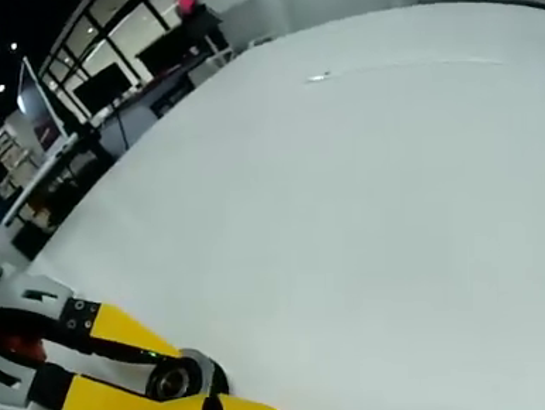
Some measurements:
Of pixel (343,24) and pixel (427,81), the shallower in depth is pixel (427,81).
Between pixel (167,110) and pixel (14,139), the nearer to the camera turns out to be pixel (167,110).
From where the picture was taken, pixel (185,218) is about 10 inches away.
Looking at pixel (254,21) and pixel (30,299), what sits nearer the lens is pixel (30,299).
Going straight from pixel (185,218) to pixel (14,139) covers 220 inches.
